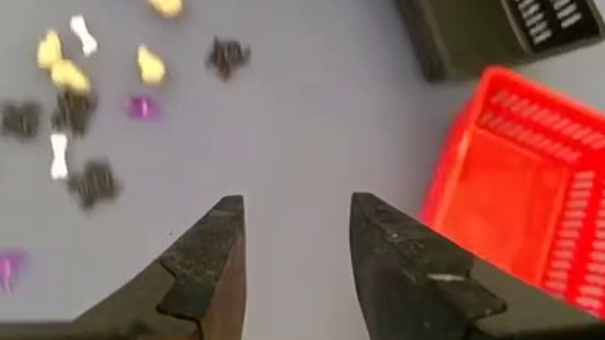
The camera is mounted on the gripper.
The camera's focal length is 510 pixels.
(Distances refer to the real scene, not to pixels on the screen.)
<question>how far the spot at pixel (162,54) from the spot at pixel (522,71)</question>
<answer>The distance is about 260 mm.</answer>
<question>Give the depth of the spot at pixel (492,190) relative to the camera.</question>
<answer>It's roughly 359 mm from the lens.</answer>
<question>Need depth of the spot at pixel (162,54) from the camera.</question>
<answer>It's 332 mm away.</answer>
